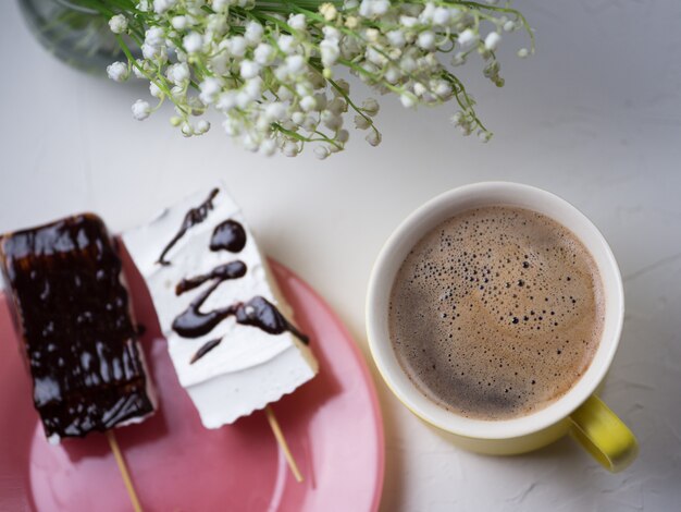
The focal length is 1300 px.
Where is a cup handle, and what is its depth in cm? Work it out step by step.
Location: (604, 435)
Edges: (580, 405), (628, 465)
Span in pixels = √((628 - 580)² + (465 - 405)²) = 77 px
True span ≈ 2.5 cm
Depth = focal length · true span / span in pixels = 1300 · 2.5 / 77 = 42.2 cm
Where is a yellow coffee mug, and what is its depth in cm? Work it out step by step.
Location: (554, 415)
Edges: (421, 208), (610, 470)
Span in pixels = √((610 - 421)² + (470 - 208)²) = 323 px
True span ≈ 10.8 cm
Depth = focal length · true span / span in pixels = 1300 · 10.8 / 323 = 43.5 cm
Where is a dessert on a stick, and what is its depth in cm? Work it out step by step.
Location: (221, 311)
Edges: (175, 206), (297, 476)
Span in pixels = √((297 - 175)² + (476 - 206)²) = 296 px
True span ≈ 11.2 cm
Depth = focal length · true span / span in pixels = 1300 · 11.2 / 296 = 49.2 cm
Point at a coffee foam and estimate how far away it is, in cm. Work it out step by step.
Location: (497, 313)
Edges: (408, 374), (586, 250)
Span in pixels = √((586 - 408)² + (374 - 250)²) = 217 px
True span ≈ 7.5 cm
Depth = focal length · true span / span in pixels = 1300 · 7.5 / 217 = 44.9 cm
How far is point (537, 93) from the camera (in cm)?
52.0
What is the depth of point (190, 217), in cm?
50.0
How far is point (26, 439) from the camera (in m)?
0.50
